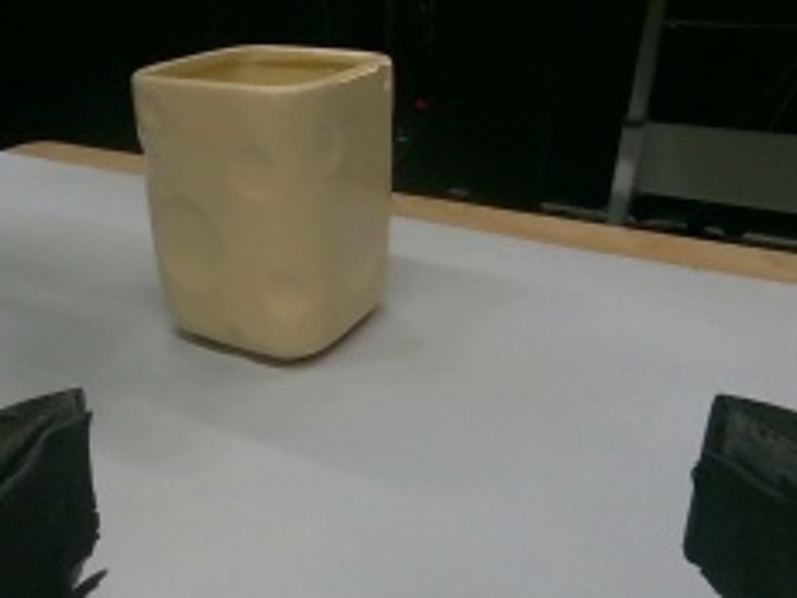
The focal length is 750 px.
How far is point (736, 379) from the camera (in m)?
0.292
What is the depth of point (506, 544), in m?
0.222
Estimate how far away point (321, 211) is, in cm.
27.7
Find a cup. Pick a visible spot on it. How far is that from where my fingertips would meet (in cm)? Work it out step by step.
Where the fingertips would meet: at (373, 438), depth ≈ 11.2 cm
Cup: at (262, 115), depth ≈ 25.3 cm
Forward = object depth - fingertip depth = 25.3 - 11.2 = 14.1 cm
Right of the fingertips ≈ -2.6 cm
Down from the fingertips ≈ -10.1 cm
Total distance = sqrt(forward^2 + right^2 + down^2) = sqrt(14.1^2 + (-2.6)^2 + (-10.1)^2) = 17.5 cm
